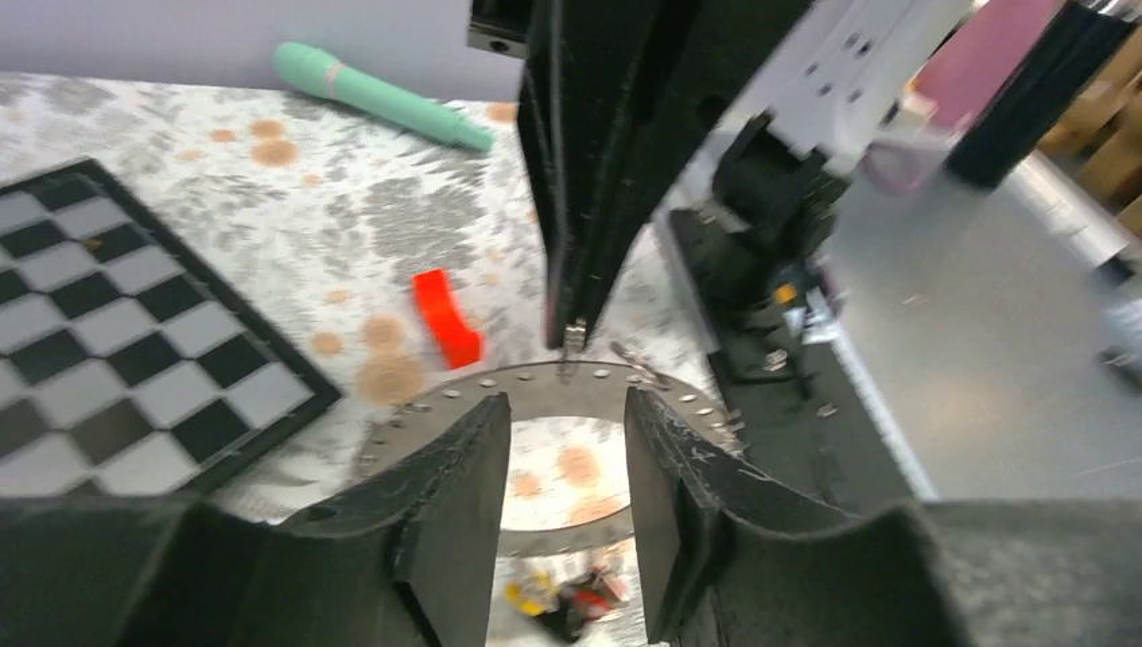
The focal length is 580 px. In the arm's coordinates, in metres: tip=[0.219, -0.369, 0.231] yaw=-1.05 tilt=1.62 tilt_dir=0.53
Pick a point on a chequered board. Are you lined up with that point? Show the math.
Chequered board: pixel (156, 384)
Going straight down, the gripper lands at: (508, 639)
Offset right in the image: about -0.222 m
Offset up in the image: about 0.121 m
Image right, in the arm's axes = (cos(yaw), sin(yaw)) = (cos(-1.05), sin(-1.05)) = (0.498, -0.867)
Image up, in the arm's axes = (-sin(yaw), cos(yaw)) = (0.867, 0.498)
Move = offset right * image right + offset up * image up = -0.222 * (0.498, -0.867) + 0.121 * (0.867, 0.498) = (-0.006, 0.253) m
Goal = tip + move = (0.219, -0.369) + (-0.006, 0.253) = (0.213, -0.116) m
Length of the move = sqrt((-0.006)^2 + 0.253^2) = 0.253 m
Lined up (within 0.02 m)? 0.253 >= 0.02, so no
